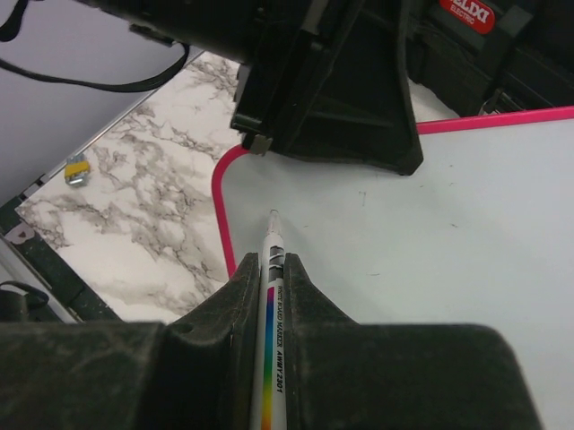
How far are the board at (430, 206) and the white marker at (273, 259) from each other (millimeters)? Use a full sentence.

The white marker at (273, 259) lies at a distance from the board at (430, 206) of about 104 millimetres.

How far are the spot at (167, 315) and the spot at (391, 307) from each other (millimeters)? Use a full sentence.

The spot at (391, 307) lies at a distance from the spot at (167, 315) of about 261 millimetres.

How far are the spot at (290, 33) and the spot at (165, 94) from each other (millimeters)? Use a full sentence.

The spot at (165, 94) lies at a distance from the spot at (290, 33) of about 505 millimetres.

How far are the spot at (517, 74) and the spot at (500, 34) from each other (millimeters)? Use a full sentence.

The spot at (500, 34) lies at a distance from the spot at (517, 74) of about 42 millimetres.

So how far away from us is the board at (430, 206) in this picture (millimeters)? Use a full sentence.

The board at (430, 206) is at a depth of 195 millimetres.

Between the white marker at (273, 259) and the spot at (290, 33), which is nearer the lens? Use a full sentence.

Of the spot at (290, 33) and the white marker at (273, 259), the lower depth value goes to the spot at (290, 33).

